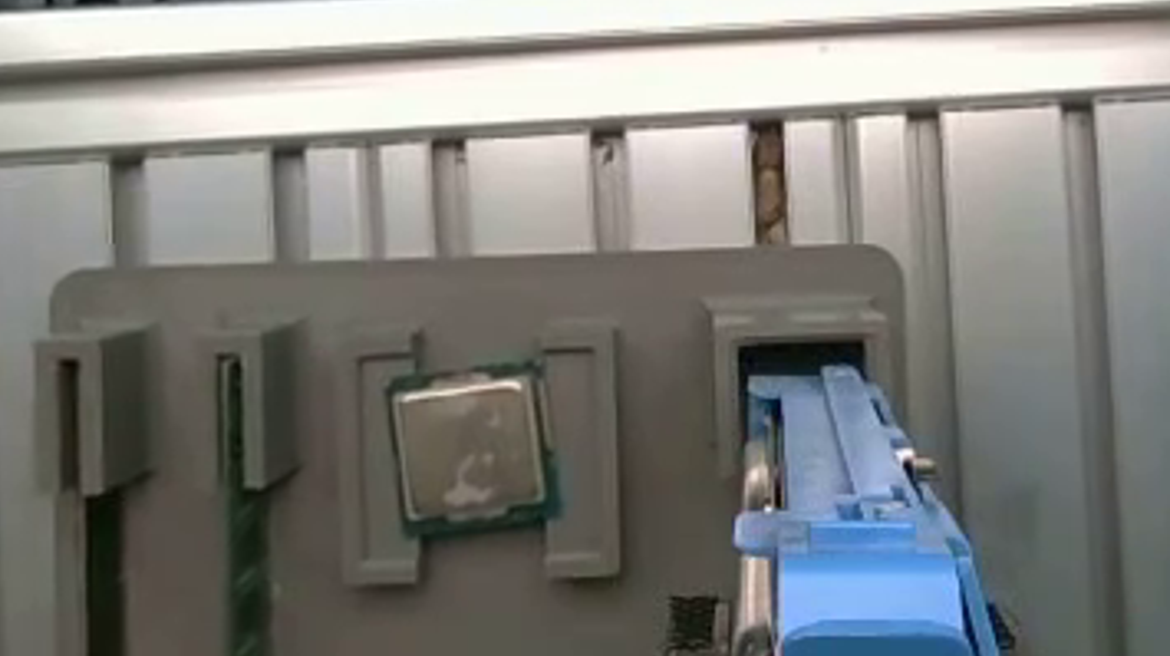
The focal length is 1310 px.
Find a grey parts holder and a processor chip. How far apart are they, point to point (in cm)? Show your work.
Grey parts holder: pixel (466, 641), depth ≈ 31.4 cm
Processor chip: pixel (472, 466), depth ≈ 30.4 cm
Offset across the image ≈ 4.5 cm
Depth offset = 31.4 - 30.4 = 1.0 cm
Distance = sqrt(offset across the image^2 + depth offset^2) = sqrt(4.5^2 + 1.0^2) = 4.6 cm
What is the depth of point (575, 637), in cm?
31.5
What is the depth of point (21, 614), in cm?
31.7
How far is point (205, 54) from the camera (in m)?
0.323
